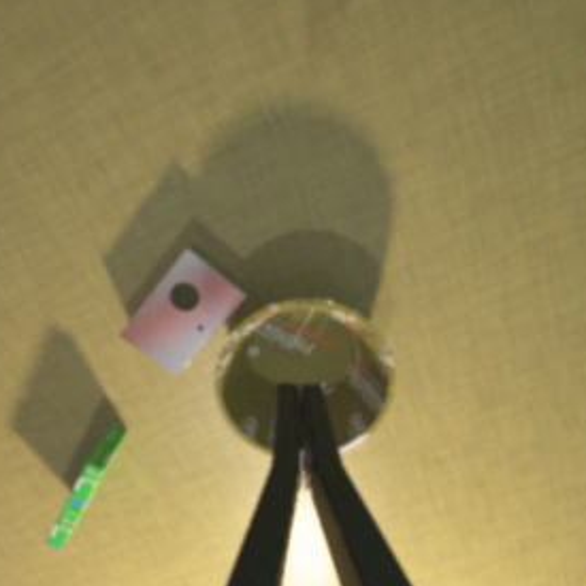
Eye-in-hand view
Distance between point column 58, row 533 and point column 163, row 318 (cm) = 20
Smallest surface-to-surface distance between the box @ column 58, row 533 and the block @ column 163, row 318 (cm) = 8
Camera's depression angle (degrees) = 75
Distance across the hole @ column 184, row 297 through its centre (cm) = 2
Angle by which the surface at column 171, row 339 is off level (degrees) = 0
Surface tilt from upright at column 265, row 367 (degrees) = 89
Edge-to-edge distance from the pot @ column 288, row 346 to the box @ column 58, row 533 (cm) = 10
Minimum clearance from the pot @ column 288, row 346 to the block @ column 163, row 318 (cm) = 1
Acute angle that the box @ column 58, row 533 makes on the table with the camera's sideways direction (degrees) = 59
